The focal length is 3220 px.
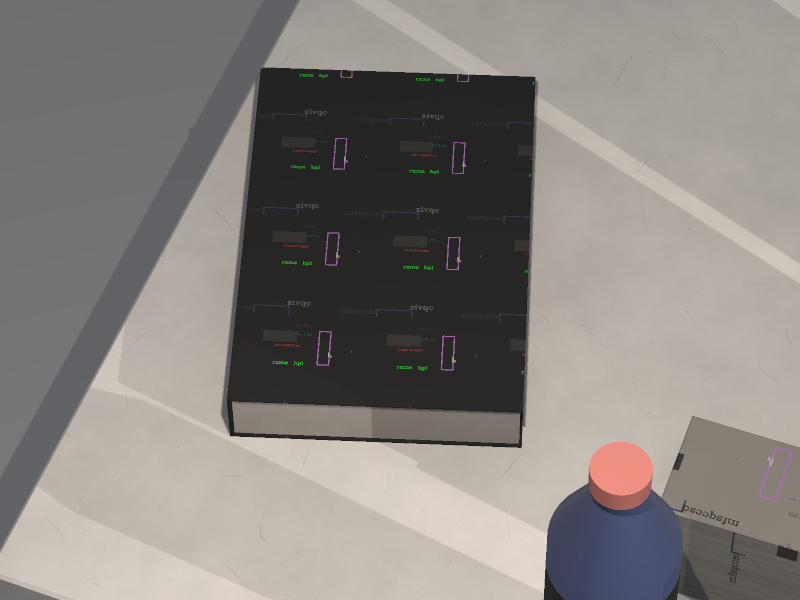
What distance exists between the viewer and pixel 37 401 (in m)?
2.716

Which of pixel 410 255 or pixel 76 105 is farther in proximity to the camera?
pixel 76 105

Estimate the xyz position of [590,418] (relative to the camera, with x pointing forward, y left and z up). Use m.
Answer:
(1.779, -0.105, -0.065)

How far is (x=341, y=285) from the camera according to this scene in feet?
5.873

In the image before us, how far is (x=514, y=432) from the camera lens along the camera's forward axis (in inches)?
69.30

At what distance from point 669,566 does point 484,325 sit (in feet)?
0.863

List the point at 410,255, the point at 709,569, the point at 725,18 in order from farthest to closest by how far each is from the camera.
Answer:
the point at 725,18, the point at 410,255, the point at 709,569

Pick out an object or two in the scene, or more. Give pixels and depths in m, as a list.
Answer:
- bottle (614,534): 1.529 m

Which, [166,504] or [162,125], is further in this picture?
[162,125]

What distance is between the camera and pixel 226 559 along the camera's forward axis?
172.9 centimetres

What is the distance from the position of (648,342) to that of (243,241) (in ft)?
0.769

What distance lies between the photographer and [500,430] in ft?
5.772

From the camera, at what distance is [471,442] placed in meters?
1.770

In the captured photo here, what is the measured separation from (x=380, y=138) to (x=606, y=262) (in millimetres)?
148

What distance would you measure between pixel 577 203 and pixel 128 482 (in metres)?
0.315

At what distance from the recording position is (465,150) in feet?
6.053

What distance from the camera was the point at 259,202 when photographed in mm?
1825

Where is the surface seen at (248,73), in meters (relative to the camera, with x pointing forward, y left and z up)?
(2.923, 0.137, 0.206)
